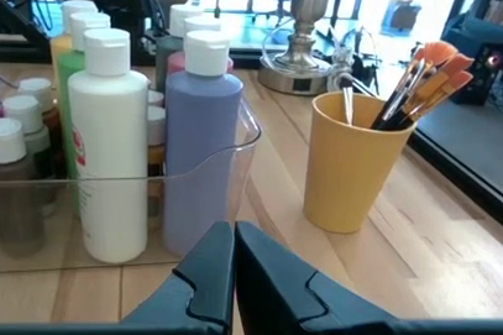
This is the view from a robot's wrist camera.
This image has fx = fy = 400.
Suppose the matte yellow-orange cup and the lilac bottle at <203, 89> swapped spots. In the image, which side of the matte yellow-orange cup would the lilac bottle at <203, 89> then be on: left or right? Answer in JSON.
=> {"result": "right"}
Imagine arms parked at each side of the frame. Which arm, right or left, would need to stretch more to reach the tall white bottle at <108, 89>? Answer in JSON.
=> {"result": "right"}
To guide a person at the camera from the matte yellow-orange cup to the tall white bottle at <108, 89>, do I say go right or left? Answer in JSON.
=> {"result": "left"}
